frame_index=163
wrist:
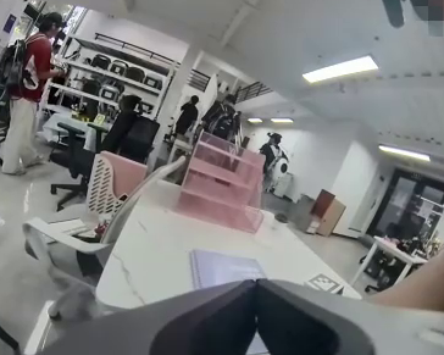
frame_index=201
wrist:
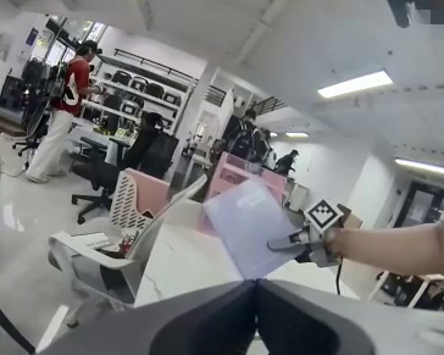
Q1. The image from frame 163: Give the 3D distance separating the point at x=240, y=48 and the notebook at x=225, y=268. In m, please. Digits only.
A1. 3.88

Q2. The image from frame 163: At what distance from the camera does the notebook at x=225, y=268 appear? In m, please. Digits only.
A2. 0.41

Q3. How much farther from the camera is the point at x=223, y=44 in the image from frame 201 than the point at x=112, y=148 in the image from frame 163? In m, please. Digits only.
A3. 1.47

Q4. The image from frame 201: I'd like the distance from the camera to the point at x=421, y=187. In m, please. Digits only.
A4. 3.64

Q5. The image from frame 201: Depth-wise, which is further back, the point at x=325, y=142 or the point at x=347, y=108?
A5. point at x=325, y=142

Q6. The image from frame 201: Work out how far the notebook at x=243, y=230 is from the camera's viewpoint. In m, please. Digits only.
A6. 0.47

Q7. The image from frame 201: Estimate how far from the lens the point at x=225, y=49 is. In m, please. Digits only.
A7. 3.24

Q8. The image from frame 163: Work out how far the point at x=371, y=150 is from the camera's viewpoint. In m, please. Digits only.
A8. 3.84

